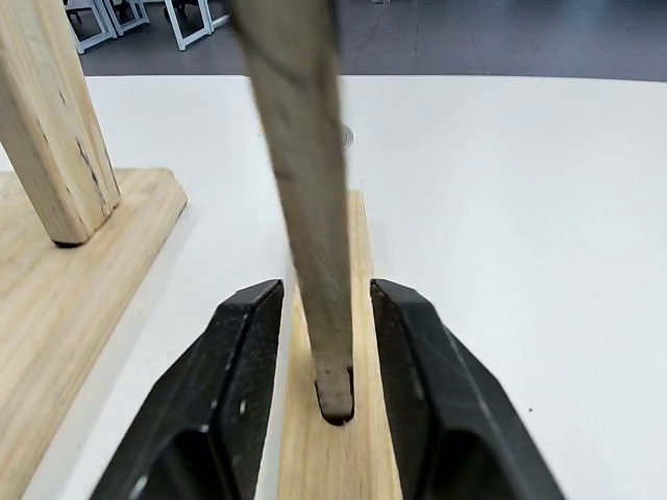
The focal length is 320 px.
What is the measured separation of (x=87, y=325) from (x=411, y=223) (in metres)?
0.166

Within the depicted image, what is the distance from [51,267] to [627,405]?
247 millimetres

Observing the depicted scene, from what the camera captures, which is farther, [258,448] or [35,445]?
[35,445]

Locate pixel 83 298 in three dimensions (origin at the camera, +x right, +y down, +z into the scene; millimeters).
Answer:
(-103, 12, 132)

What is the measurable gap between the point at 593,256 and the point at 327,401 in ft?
0.525

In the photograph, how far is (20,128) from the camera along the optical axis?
0.114 meters

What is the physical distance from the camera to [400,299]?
79mm

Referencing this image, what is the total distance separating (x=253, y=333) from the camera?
2.86 inches

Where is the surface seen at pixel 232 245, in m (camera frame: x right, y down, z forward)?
(-0.057, -0.014, 0.185)

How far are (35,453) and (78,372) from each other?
2.9 centimetres

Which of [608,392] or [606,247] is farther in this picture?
[606,247]

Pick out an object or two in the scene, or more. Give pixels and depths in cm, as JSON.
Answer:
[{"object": "crossbar", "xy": [303, 156], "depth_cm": 4.5}]

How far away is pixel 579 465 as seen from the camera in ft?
0.349

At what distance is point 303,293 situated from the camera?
0.212 feet

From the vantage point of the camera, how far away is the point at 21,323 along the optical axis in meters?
0.125

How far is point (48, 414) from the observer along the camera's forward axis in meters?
0.114

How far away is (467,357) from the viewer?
0.207ft

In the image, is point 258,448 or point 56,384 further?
point 56,384
